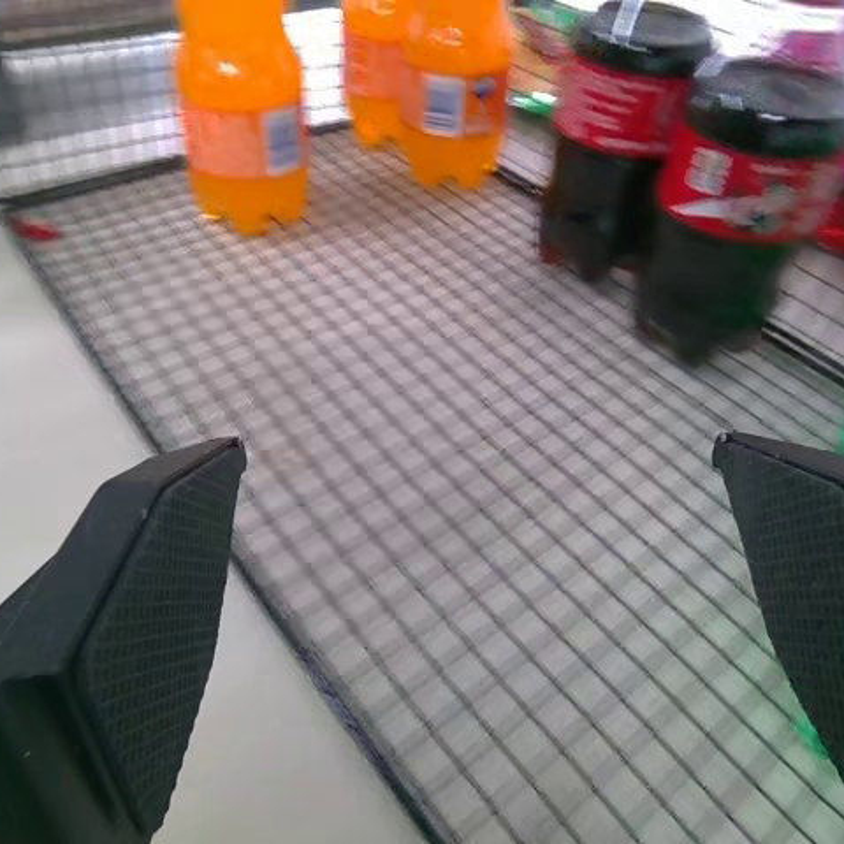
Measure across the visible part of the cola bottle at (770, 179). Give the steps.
Physical size ≈ 6.3 cm
Edge pixels: (673, 143), (832, 203)
Size in pixels = sqrt((832 - 673)^2 + (203 - 143)^2) = 170 px
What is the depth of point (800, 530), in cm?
8.1
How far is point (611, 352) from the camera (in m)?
0.322
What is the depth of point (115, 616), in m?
0.061
